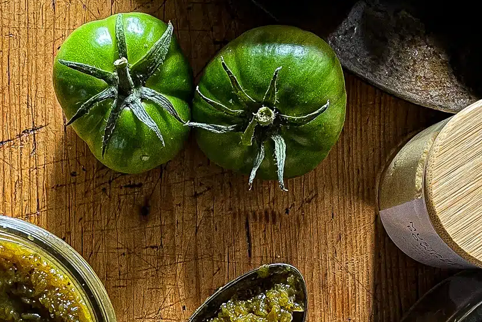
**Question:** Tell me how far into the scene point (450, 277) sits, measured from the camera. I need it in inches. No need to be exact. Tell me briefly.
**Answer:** From the lens, point (450, 277) is about 16 inches away.

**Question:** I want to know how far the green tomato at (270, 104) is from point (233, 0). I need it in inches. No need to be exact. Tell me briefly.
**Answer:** The distance from the green tomato at (270, 104) to point (233, 0) is 2 inches.

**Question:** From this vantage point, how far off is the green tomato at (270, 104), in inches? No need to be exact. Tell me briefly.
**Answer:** The z-distance from the camera to the green tomato at (270, 104) is 15 inches.

